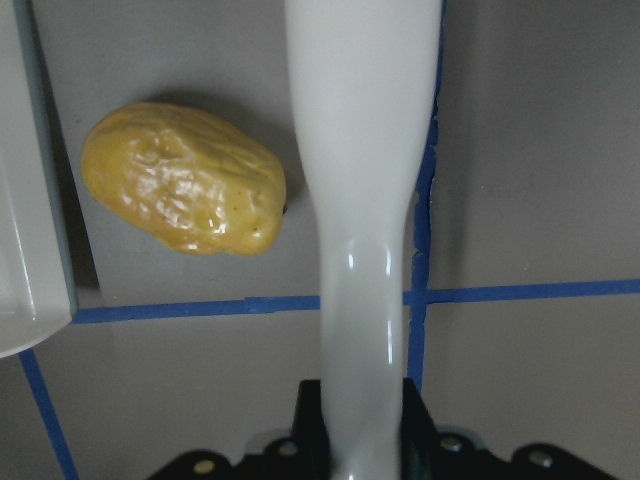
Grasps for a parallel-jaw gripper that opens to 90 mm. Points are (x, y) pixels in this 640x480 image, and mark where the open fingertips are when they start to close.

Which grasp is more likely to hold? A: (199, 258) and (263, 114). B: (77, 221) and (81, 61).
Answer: A

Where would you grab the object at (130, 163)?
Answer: [[148, 235], [225, 92]]

